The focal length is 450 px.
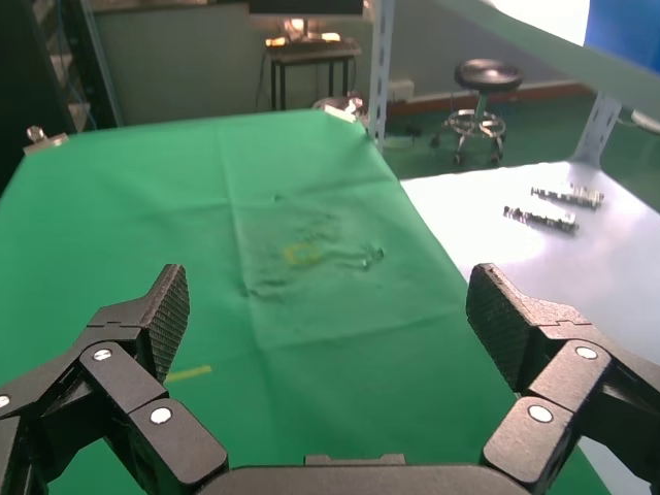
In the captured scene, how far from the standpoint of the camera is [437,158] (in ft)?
7.697

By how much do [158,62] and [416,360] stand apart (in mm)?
2256

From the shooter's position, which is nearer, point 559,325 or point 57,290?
point 559,325

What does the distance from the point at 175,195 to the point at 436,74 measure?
2.361 metres

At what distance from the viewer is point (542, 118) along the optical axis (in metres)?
2.745

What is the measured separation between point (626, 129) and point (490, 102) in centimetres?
74.5

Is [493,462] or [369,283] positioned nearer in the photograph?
[493,462]

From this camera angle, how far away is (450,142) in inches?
97.28

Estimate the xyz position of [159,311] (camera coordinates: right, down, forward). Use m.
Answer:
(-0.047, 0.018, 0.120)

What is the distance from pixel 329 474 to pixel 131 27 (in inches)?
97.49

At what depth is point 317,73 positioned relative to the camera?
7.846ft

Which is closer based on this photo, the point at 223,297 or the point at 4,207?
the point at 223,297

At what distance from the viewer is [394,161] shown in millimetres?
2312

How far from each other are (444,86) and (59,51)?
2.014 metres

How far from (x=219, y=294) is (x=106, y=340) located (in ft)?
1.327

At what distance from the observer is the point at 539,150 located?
96.93 inches

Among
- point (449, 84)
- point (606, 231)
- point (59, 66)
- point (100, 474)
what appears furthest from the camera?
point (449, 84)

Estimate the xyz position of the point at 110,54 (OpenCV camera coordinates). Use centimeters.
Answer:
(-106.7, -94.1, 212.6)

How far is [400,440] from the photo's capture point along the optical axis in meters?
0.384

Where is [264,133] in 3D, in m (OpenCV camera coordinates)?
(-0.116, -0.200, 0.788)

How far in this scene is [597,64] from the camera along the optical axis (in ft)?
1.004

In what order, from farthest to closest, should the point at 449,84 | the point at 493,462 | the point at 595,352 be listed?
the point at 449,84
the point at 595,352
the point at 493,462

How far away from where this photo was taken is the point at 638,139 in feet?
8.065
